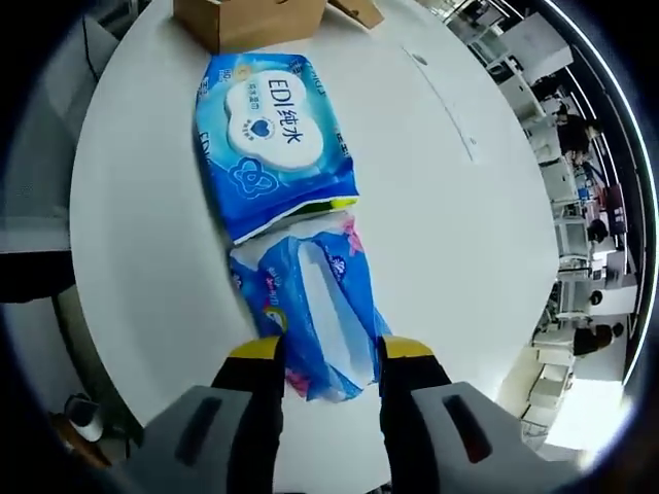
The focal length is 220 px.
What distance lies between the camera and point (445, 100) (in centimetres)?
29.5

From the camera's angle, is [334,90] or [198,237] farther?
[334,90]

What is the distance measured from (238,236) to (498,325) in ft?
1.323

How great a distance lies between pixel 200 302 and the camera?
0.490 ft

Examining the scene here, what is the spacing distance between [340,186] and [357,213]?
0.056m

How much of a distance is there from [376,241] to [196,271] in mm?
164

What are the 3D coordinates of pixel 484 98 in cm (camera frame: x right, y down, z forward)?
(42.6, -40.1, 38.4)

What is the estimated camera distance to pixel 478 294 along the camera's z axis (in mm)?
253

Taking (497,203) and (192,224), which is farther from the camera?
(497,203)

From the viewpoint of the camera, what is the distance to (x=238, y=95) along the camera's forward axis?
13.6cm

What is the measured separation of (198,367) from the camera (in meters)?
0.139

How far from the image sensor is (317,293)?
0.402ft

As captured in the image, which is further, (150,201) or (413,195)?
(413,195)

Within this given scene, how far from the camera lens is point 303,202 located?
139 mm

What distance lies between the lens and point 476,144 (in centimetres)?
30.4

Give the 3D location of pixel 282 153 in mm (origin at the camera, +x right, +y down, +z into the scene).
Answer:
(-34, -64, 144)

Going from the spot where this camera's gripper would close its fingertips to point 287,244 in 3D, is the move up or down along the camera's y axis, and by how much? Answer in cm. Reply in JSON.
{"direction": "up", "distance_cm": 5.5}

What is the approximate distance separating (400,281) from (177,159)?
0.248 metres

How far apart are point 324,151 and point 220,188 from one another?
0.270 ft

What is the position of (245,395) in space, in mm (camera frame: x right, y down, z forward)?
(-29, 52, 56)

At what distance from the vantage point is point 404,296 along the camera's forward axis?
210 mm

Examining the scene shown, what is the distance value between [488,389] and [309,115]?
0.509m

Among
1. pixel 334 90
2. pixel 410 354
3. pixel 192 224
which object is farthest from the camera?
pixel 334 90

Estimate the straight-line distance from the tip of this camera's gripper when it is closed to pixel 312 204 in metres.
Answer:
0.089

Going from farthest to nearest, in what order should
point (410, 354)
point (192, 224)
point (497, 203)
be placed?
point (497, 203), point (192, 224), point (410, 354)

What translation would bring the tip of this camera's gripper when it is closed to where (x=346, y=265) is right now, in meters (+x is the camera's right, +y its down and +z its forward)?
(-0.001, -0.041, 0.011)

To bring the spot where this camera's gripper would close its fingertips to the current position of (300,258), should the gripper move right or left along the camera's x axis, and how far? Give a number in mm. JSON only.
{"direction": "left", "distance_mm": 29}
